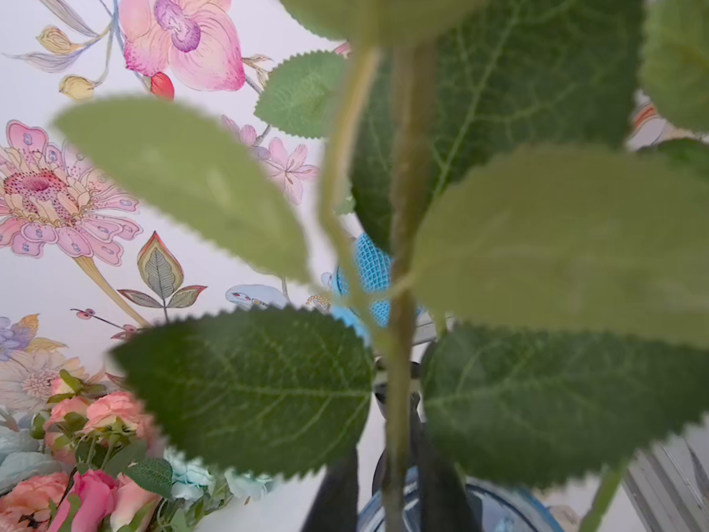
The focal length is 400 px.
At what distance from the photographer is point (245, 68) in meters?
0.320

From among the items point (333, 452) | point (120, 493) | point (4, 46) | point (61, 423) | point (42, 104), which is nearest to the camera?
point (333, 452)

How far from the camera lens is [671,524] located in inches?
13.56

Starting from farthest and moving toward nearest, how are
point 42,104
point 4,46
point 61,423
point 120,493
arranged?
1. point 61,423
2. point 120,493
3. point 42,104
4. point 4,46

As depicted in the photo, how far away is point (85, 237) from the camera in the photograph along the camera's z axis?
405 millimetres

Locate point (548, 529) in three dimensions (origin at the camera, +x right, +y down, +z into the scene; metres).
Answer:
(0.077, 0.097, 0.159)

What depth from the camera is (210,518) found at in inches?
16.91

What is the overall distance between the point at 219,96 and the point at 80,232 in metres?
0.192

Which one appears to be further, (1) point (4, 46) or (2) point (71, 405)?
(2) point (71, 405)

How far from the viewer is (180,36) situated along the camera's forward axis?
30.3cm

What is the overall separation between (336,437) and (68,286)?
461 mm

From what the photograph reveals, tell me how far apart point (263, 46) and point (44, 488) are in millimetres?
453

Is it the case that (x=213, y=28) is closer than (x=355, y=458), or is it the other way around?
(x=355, y=458)

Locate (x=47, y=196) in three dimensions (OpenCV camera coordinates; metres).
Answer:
(-0.272, -0.059, 0.376)

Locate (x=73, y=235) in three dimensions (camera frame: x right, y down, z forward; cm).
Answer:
(-26.7, -2.8, 40.4)

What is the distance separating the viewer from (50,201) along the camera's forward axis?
1.243 ft

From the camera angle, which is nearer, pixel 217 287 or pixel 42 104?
pixel 42 104

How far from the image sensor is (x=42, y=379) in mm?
529

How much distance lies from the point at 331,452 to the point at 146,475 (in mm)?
387

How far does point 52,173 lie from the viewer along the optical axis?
362 millimetres

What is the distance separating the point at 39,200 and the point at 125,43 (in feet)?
0.546

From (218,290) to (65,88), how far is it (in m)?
0.222

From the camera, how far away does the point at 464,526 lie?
0.224ft
